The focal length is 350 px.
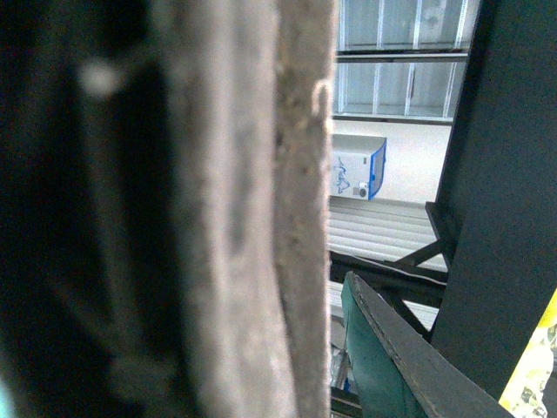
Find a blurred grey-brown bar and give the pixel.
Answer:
[244, 219]

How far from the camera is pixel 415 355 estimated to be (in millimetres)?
69

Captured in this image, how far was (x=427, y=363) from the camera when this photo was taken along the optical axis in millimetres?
67

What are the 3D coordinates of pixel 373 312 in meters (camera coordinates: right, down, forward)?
(0.023, 0.023, 0.082)

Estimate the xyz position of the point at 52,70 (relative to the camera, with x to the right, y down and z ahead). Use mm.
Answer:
(-46, -29, 70)

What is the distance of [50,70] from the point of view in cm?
7.0

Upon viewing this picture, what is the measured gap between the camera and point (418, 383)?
63 mm

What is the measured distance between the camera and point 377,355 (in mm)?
75

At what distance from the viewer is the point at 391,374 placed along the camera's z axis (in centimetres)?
6.9

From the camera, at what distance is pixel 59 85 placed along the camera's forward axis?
2.79 inches

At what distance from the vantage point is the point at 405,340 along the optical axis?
7.3cm
